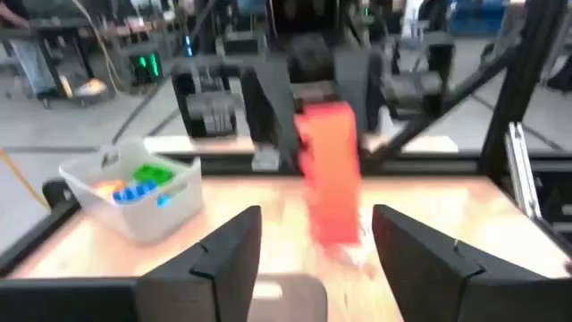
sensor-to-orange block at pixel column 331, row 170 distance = 13.4 cm
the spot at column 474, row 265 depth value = 6.1 cm
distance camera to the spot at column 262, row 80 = 17.2 cm
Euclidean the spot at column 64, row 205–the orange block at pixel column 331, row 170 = 51.5 cm
